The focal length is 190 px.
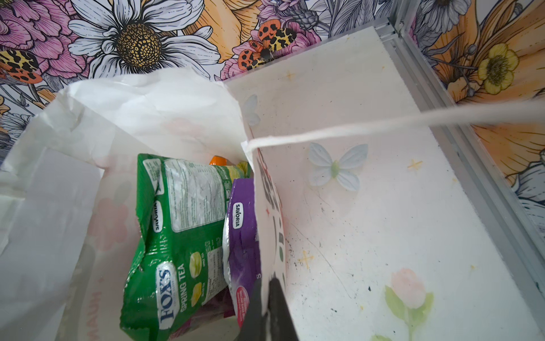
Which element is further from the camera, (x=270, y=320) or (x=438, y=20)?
(x=438, y=20)

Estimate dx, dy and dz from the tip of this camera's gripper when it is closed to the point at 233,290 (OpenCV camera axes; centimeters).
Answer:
(-2.8, 3.8, 7.1)

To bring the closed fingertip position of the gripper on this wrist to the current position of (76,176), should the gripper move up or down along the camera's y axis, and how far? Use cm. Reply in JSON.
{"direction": "up", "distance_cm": 5.4}

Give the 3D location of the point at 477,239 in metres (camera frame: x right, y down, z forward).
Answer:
(0.290, 0.075, 0.263)

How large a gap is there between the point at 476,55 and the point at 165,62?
23.77 inches

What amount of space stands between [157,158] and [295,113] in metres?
0.320

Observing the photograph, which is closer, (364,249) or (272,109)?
(364,249)

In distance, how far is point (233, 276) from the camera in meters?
0.166

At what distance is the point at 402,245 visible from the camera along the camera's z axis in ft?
0.929

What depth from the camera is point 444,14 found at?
1.159 ft

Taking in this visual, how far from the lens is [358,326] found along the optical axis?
26.7 centimetres

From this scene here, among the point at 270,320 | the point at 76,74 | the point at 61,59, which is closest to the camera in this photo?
the point at 270,320

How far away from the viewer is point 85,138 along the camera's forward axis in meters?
0.155

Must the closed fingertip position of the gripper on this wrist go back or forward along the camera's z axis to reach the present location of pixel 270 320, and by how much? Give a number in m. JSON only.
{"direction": "back", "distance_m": 0.026}

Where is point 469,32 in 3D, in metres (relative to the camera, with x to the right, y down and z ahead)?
(0.334, -0.230, 0.319)

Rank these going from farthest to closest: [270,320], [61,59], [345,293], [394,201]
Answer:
[61,59] → [394,201] → [345,293] → [270,320]

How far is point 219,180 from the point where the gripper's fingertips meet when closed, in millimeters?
108

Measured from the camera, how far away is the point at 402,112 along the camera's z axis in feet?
1.138

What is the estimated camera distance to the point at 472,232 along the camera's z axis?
267 mm

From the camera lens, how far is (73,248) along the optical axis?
15.4cm

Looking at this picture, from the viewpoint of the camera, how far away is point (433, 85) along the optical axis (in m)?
0.388

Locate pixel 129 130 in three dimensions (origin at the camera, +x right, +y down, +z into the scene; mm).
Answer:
(-124, -42, 172)

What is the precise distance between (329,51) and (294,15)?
104 millimetres

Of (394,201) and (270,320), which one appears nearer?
(270,320)

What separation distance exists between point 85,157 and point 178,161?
80 mm

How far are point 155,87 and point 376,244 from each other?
0.330 metres

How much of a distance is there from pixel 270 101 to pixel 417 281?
1.310 ft
